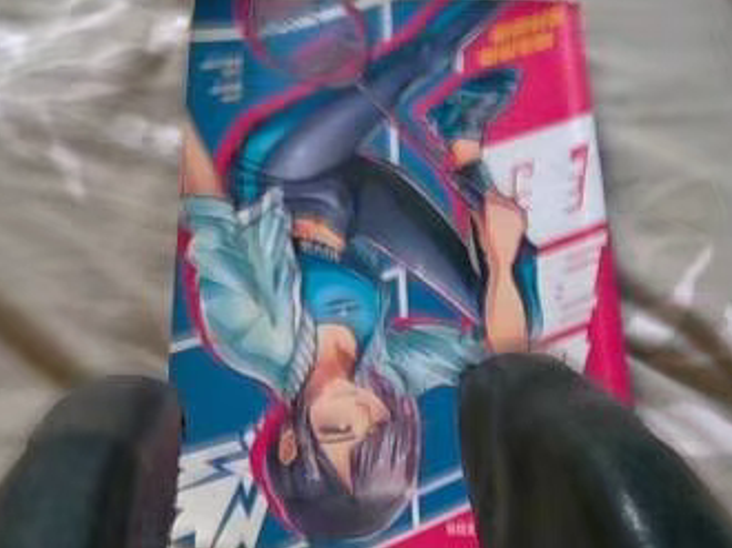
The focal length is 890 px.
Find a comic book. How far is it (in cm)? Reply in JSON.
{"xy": [395, 227], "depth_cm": 31.1}
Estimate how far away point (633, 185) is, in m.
0.320
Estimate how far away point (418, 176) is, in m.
0.317
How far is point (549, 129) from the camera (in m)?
0.321
